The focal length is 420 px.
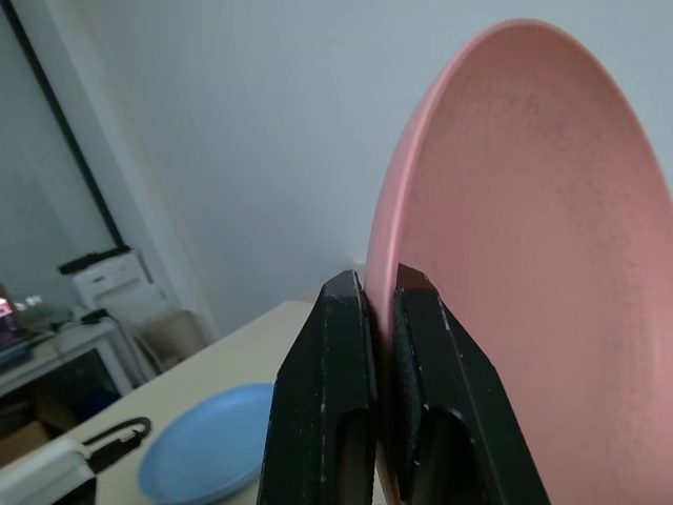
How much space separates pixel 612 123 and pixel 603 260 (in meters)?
0.058

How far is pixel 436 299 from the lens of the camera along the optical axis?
0.073 metres

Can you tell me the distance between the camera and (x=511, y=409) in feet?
0.204

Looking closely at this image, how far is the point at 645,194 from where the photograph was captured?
182 mm

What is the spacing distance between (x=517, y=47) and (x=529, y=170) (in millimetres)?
47

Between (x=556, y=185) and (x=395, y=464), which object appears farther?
(x=556, y=185)

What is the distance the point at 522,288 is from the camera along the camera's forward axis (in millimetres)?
151

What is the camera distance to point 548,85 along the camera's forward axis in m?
0.148

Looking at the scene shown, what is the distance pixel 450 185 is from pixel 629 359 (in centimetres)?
12.3

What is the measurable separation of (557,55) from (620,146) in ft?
0.203

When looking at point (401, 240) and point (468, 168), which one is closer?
point (401, 240)

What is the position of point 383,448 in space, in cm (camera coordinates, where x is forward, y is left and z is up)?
(7.2, -0.9, -3.4)

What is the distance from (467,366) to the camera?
6.4 cm

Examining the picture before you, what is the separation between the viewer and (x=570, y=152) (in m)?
0.169

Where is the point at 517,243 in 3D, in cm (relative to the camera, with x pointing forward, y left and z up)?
(15.2, -6.8, 0.3)

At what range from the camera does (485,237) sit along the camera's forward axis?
0.139 m

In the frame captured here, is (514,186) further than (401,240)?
Yes

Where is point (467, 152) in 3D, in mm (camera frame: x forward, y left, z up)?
(132, -43, 32)

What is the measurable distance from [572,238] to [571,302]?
0.089 ft

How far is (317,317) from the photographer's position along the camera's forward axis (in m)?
0.074
